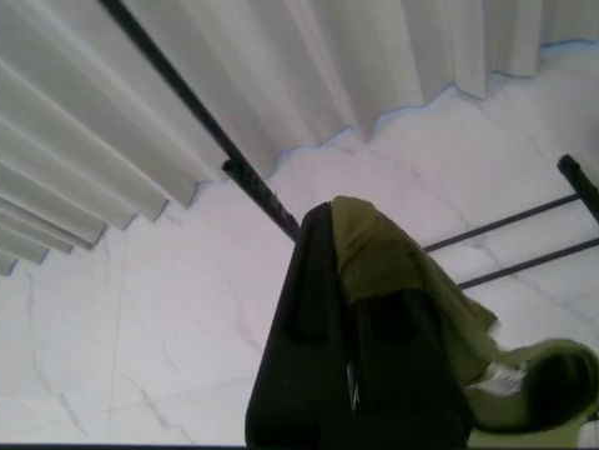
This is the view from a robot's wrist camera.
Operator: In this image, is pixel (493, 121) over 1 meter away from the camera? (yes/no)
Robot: Yes.
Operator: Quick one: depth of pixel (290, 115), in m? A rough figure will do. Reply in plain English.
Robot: I'd estimate 1.5 meters.
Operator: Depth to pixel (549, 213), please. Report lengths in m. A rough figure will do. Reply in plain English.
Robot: It's 1.2 meters away.
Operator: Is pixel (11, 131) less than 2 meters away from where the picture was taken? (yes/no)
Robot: Yes.
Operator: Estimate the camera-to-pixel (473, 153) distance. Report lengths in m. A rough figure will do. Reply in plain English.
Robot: The depth is 1.3 meters.
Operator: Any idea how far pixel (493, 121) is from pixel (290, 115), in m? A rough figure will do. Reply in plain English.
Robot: 0.7 meters
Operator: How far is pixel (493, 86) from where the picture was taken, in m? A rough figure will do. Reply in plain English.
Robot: About 1.4 meters from the camera.
